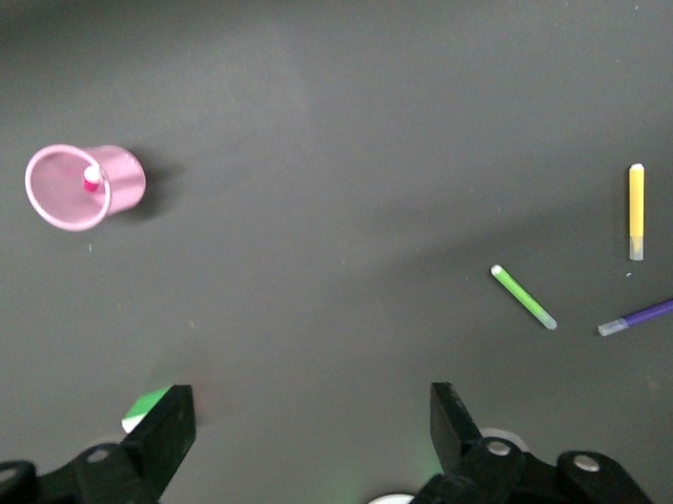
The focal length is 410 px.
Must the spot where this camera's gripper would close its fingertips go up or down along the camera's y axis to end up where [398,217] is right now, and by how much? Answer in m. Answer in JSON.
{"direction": "up", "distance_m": 0.114}

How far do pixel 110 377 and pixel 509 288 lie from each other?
0.603m

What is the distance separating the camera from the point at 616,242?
0.559 meters

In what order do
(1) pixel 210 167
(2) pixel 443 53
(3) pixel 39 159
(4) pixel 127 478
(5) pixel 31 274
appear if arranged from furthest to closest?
(5) pixel 31 274, (1) pixel 210 167, (2) pixel 443 53, (3) pixel 39 159, (4) pixel 127 478

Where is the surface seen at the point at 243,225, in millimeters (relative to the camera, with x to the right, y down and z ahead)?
(-129, -42, 548)

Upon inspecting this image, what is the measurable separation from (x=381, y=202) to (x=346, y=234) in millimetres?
64

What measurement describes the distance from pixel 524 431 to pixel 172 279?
591mm

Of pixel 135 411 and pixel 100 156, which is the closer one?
pixel 100 156

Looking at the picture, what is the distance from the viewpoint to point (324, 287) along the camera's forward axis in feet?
1.887

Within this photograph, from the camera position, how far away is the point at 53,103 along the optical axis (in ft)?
1.639

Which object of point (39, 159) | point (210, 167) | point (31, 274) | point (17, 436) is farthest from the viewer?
point (17, 436)

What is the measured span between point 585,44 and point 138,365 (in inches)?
29.20

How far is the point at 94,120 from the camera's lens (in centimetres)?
50.6

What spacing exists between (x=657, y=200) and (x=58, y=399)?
0.916m

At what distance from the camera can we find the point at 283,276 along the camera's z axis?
1.869 ft

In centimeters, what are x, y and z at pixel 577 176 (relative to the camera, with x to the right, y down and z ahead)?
(31.3, -10.5, 53.2)

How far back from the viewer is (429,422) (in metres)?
0.644

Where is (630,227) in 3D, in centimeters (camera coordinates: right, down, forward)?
(39.2, -3.9, 54.5)

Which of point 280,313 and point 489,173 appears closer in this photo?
point 489,173

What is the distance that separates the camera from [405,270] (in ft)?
1.865

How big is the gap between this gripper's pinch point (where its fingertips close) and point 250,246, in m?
0.414

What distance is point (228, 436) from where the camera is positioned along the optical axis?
0.649 meters

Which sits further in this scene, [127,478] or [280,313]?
[280,313]

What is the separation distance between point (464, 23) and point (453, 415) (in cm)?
49.3

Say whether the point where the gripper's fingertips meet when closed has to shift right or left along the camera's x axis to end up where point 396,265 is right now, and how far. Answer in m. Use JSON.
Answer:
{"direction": "right", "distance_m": 0.090}

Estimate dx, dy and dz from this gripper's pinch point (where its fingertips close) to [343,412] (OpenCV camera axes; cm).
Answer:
(1.6, 18.2, 47.2)

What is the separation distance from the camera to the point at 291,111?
50.5 cm
